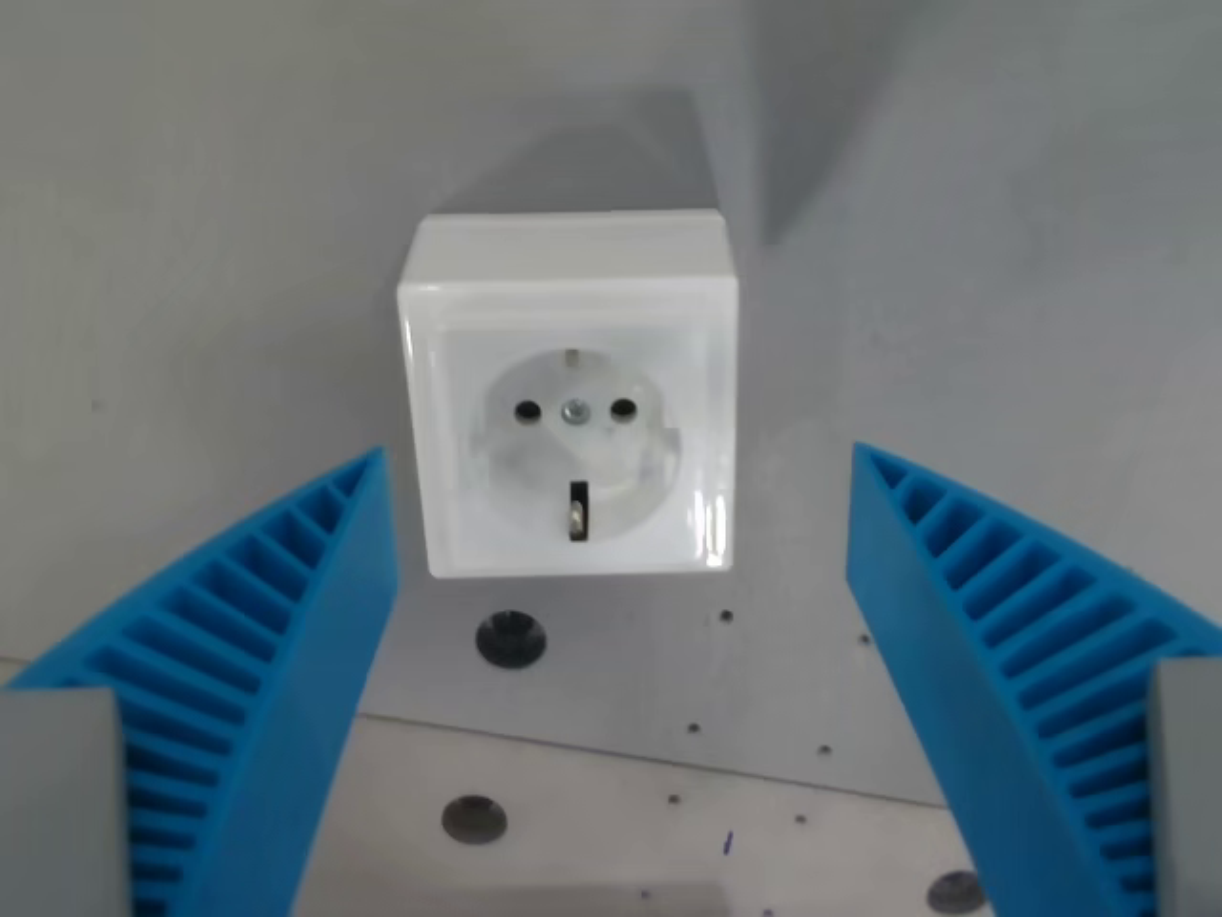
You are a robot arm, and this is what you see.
Query: Quick check: width of the white square socket?
Result: 6 centimetres.
Query: Depth to the white square socket, please.
Result: 21 centimetres.
